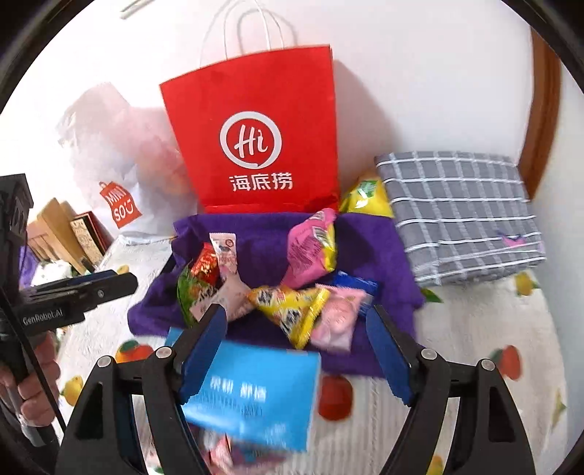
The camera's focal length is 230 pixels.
Query: In terms of distance from the camera, by what margin does the folded grey checked cloth near (460, 216) exceed the yellow triangular packet near (292, 311)?
(A) 0.04 m (B) 0.07 m (C) 0.02 m (D) 0.03 m
Result: (B)
Query: Where along the depth axis is the pink-and-yellow bag near (312, 249), counting from the camera?
(A) 0.25 m (B) 0.14 m
Result: (A)
Query: How long would a straight line from the folded grey checked cloth near (460, 216) to the yellow triangular packet near (292, 311) be?
(A) 0.63 m (B) 0.43 m (C) 0.30 m (D) 0.21 m
Result: (C)
